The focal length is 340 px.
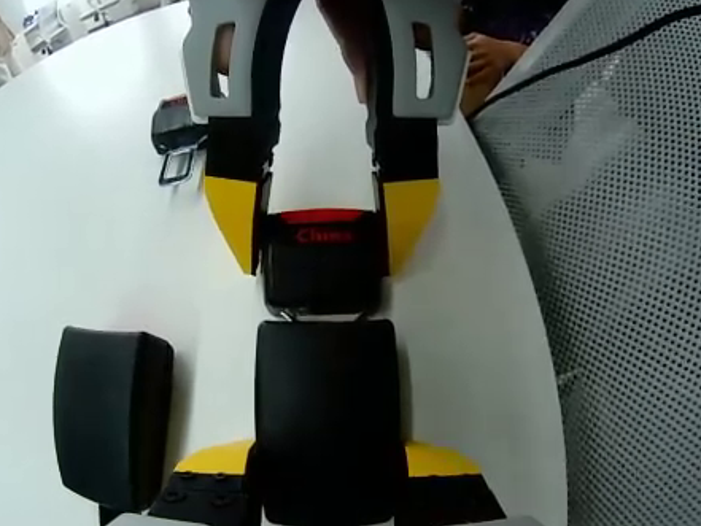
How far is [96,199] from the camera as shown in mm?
171

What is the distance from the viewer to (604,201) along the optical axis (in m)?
0.137

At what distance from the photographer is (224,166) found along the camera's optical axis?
116 millimetres

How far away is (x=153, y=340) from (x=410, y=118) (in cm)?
12.9

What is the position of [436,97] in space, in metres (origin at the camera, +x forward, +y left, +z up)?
(0.107, -0.031, 0.059)

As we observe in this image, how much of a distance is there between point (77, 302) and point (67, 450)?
0.084 m

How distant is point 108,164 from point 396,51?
0.206 meters

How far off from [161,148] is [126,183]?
0.106 feet

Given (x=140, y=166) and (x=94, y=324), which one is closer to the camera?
(x=94, y=324)

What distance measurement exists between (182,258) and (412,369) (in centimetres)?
12.2

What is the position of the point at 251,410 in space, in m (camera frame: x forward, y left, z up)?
(0.123, 0.039, -0.060)

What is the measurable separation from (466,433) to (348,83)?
24.4 cm

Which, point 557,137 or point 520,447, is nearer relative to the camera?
point 520,447

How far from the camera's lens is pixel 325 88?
0.759 feet

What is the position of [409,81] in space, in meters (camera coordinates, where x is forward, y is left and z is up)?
(0.104, -0.022, 0.063)

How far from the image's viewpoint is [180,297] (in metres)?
0.144

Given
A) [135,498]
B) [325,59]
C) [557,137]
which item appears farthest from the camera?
[325,59]

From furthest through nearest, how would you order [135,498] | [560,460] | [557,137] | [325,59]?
[325,59]
[557,137]
[560,460]
[135,498]

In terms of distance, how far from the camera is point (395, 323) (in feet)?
0.480

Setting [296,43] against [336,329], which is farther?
[296,43]

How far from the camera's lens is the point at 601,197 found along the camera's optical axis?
0.139 metres

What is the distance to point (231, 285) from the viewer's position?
5.88 inches

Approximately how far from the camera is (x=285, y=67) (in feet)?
0.812
